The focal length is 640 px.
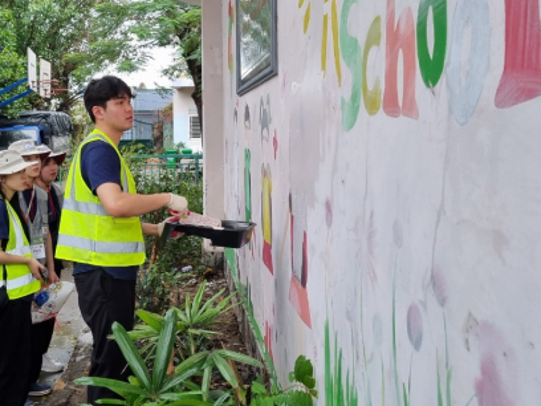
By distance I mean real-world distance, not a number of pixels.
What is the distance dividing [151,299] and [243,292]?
0.97 meters

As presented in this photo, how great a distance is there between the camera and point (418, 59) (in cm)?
128

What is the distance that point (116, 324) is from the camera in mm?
2733

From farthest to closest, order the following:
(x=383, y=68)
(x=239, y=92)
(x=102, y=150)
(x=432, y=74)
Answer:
1. (x=239, y=92)
2. (x=102, y=150)
3. (x=383, y=68)
4. (x=432, y=74)

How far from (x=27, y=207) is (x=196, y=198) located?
3717mm

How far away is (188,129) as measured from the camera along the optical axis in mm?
31521

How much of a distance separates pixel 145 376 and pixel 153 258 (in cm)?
246

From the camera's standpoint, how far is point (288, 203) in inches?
112

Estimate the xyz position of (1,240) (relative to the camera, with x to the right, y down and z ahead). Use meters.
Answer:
(-1.43, 0.20, 3.33)

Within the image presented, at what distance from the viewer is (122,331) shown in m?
2.71

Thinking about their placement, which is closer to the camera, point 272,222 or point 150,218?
point 272,222

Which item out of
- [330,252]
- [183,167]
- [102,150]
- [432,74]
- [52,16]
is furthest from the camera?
[52,16]

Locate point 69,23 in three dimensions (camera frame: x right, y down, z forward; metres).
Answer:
(-7.19, -6.44, 22.29)

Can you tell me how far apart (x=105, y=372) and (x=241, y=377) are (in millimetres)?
1032

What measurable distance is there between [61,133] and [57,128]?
20 centimetres

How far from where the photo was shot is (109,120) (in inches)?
119

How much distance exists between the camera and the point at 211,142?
21.7ft

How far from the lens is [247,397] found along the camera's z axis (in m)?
3.58

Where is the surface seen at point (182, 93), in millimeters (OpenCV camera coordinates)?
(-4360, -5407, 31226)

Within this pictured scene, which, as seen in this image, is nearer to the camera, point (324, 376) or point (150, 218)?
point (324, 376)

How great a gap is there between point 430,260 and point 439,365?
193 mm

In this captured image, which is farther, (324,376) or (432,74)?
(324,376)

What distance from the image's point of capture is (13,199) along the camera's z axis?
3.44 meters
